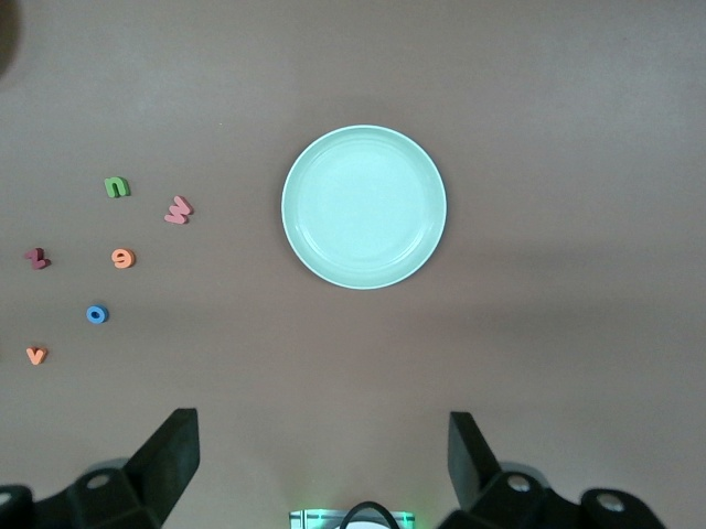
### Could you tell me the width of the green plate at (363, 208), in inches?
Something like 7.8 in.

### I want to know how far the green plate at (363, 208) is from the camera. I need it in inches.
Approximately 21.1 in.

